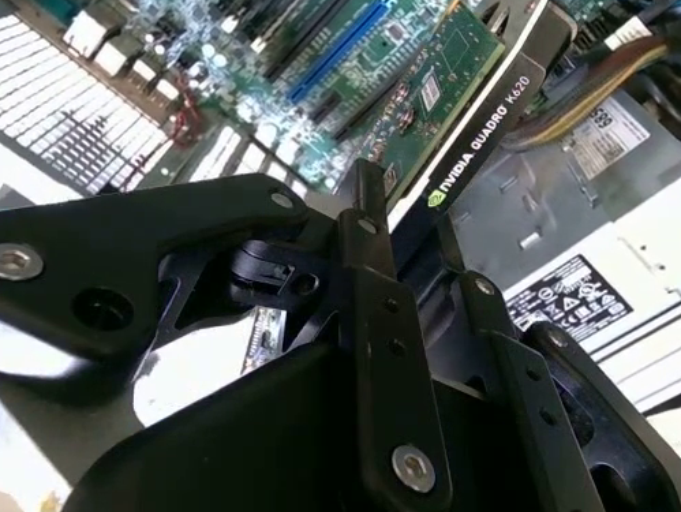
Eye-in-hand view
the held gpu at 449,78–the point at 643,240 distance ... 0.164 m
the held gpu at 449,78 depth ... 0.138 m
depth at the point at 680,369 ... 0.547 m
